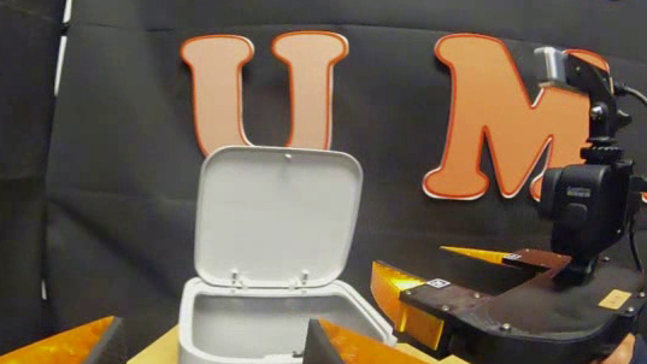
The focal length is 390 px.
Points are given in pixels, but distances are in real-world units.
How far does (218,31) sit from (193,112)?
206 mm

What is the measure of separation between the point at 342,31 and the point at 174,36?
1.226ft

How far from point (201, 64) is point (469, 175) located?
1.962 feet

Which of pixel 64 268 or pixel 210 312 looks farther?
pixel 64 268

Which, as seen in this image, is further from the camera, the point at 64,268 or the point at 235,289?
the point at 64,268

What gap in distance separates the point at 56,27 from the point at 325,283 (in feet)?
2.937

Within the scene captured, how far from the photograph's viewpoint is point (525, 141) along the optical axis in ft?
2.215

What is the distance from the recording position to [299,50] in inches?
27.74

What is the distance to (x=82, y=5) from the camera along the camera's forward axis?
0.717 m

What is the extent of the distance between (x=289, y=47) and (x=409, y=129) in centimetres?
29.1

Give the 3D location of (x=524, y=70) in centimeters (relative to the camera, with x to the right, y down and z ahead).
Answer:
(40.9, -22.0, 65.3)

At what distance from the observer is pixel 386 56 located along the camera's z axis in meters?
0.690

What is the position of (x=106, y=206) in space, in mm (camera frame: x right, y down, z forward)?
(-477, 75, 762)

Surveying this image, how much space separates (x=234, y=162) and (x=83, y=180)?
51.2 cm

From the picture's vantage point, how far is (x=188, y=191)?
786mm

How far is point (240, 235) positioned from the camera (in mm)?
505

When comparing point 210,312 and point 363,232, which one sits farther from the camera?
point 363,232

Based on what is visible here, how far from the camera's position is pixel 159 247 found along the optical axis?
2.633 feet

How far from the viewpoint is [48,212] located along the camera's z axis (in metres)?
0.757

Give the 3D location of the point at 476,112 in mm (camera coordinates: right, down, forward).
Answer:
(296, -134, 681)

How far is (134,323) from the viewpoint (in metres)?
0.818
